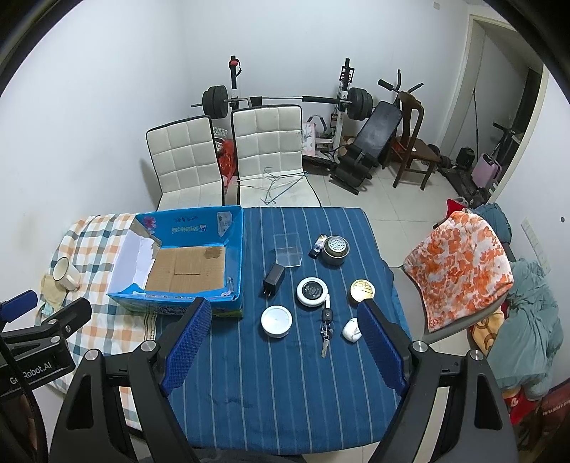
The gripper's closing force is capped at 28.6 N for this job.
[request] What's the distance from my viewpoint to the orange floral cloth located at (463,264), in mm? Digits only.
[reply] 600
[request] Camera-to-black-and-white round tin located at (312,291) range, in mm? Digits only.
[reply] 513
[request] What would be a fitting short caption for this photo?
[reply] Small items and an open box on a table
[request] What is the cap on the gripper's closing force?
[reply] 28.6 N
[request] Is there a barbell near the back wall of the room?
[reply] Yes, there is.
[request] Between the black charger located at (273,280) and pixel (205,184), which is at greater depth?
[reply] pixel (205,184)
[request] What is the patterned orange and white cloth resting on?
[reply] A chair at the right
